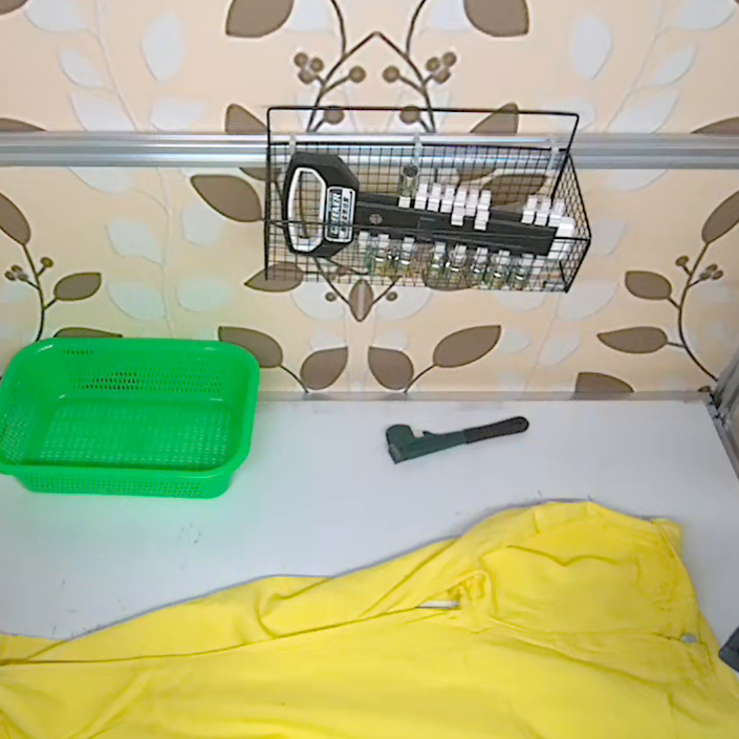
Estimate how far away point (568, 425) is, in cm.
120.1
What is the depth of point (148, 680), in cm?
91.5
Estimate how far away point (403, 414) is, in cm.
122.2
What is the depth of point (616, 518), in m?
1.030
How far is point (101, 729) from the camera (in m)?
0.877
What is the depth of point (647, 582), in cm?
99.1
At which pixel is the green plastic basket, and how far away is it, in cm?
(82, 417), 120.5 cm
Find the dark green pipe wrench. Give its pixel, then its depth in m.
(403, 443), 1.156 m
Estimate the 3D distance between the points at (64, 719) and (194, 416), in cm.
49.8
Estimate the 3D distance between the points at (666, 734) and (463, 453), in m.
0.472
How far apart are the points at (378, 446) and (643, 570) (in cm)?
40.5
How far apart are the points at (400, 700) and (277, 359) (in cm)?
56.1
